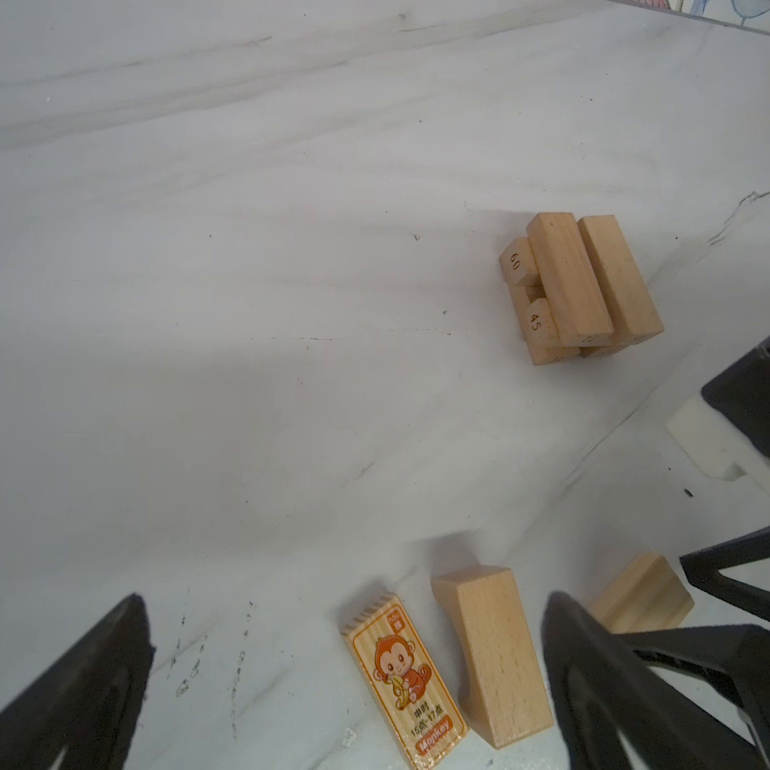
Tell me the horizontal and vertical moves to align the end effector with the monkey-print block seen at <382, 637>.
right by 1.6cm; down by 9.6cm
